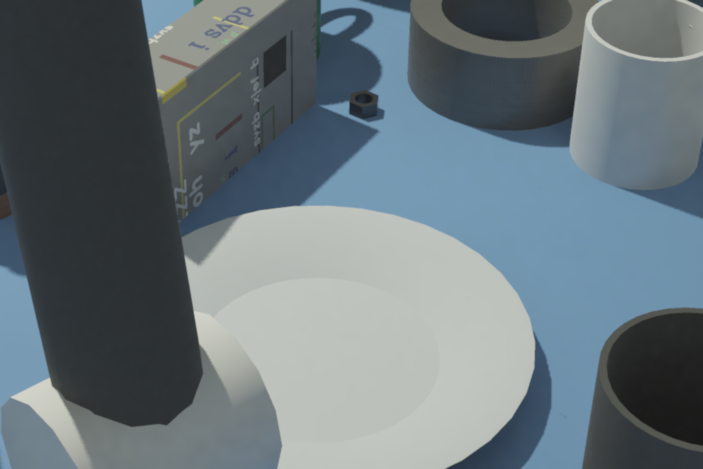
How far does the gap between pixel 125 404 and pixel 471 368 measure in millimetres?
234

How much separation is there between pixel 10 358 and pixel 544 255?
27.1 centimetres

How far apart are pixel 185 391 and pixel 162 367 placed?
1.6cm

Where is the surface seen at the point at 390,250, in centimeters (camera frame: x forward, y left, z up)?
(76.8, -2.0, -0.8)

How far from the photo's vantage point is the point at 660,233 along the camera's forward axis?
31.61 inches

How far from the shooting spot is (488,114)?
871 millimetres

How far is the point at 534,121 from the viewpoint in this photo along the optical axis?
0.875 meters

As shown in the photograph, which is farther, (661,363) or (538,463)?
(538,463)

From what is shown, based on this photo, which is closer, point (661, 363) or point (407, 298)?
point (661, 363)

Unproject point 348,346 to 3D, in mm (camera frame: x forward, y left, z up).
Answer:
(722, 2, -52)

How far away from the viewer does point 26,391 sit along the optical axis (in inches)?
20.72

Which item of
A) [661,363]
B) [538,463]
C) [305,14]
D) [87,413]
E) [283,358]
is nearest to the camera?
[87,413]

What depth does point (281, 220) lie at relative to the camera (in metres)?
0.780

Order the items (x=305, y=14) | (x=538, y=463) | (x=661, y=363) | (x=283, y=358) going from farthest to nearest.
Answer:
(x=305, y=14) → (x=283, y=358) → (x=538, y=463) → (x=661, y=363)

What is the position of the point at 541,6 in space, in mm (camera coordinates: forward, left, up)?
(923, -114, 136)

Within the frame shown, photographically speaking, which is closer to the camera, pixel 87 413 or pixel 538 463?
pixel 87 413

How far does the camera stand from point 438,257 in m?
0.761

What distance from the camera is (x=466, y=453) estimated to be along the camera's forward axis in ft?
2.136

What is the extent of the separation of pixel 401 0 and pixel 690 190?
0.833 feet

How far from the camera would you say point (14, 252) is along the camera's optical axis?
0.780m

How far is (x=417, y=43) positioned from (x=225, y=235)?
0.614 ft

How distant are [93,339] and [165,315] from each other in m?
0.024

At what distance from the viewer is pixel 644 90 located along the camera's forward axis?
79.5 centimetres
